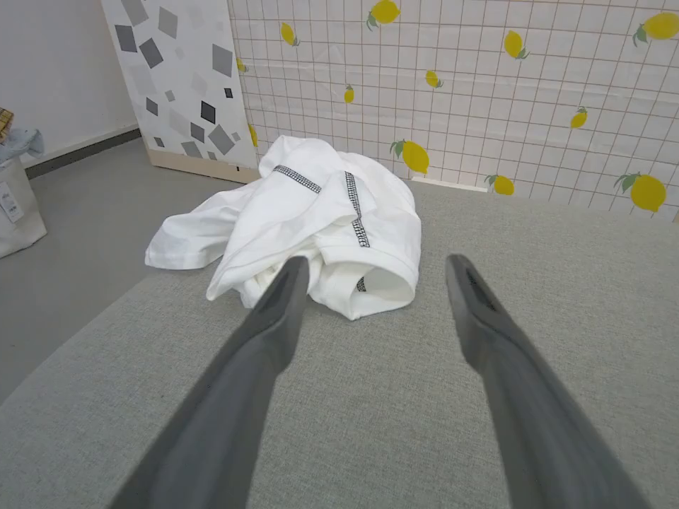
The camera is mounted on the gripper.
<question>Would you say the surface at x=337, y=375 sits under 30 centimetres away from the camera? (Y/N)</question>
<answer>Y</answer>
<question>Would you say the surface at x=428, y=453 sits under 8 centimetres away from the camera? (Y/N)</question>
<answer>N</answer>
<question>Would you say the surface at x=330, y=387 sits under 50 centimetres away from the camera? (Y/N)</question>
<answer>Y</answer>
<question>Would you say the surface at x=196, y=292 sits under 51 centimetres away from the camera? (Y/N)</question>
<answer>Y</answer>
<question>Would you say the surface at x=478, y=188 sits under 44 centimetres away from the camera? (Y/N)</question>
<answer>N</answer>
